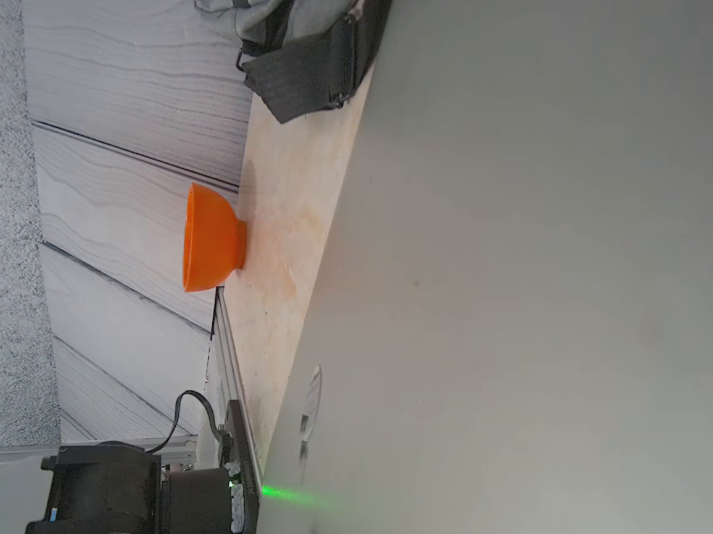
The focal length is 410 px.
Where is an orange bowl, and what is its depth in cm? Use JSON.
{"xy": [209, 238], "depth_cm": 41.7}
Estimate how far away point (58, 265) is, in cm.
52.2
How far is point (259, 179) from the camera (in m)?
0.39
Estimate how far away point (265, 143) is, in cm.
37.8
